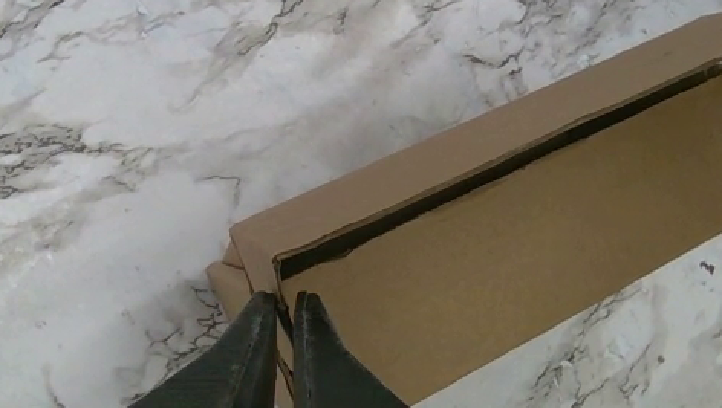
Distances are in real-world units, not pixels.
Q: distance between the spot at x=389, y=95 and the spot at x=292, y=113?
~1.7 inches
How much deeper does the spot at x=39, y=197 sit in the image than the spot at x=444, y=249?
~2.1 inches
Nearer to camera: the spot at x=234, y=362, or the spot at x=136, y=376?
the spot at x=234, y=362
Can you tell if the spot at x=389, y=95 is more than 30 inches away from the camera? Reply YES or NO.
NO
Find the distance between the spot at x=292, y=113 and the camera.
~10.8 inches
